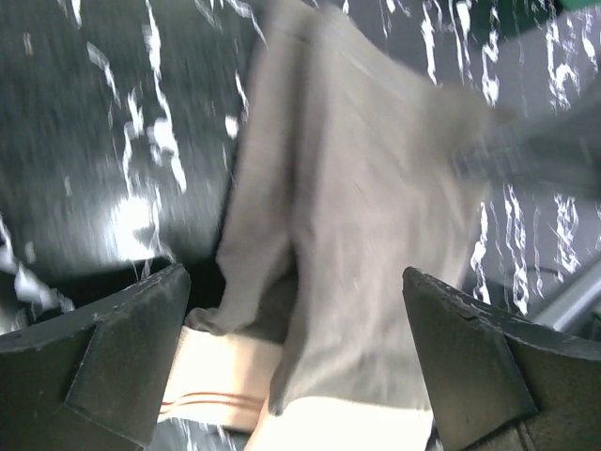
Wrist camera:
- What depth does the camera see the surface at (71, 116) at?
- Looks like 0.13 metres.
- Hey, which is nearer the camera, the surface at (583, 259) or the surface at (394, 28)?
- Going with the surface at (394, 28).
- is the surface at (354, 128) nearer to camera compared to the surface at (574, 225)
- yes
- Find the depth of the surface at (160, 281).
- About 0.12 metres.
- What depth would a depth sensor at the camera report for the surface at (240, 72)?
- About 0.17 metres.
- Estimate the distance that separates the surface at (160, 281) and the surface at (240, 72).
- It comes to 0.10 metres.
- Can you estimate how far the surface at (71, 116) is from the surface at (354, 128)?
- About 0.13 metres, straight-line.
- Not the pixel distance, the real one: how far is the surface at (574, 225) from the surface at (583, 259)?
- Roughly 0.05 metres in a straight line.
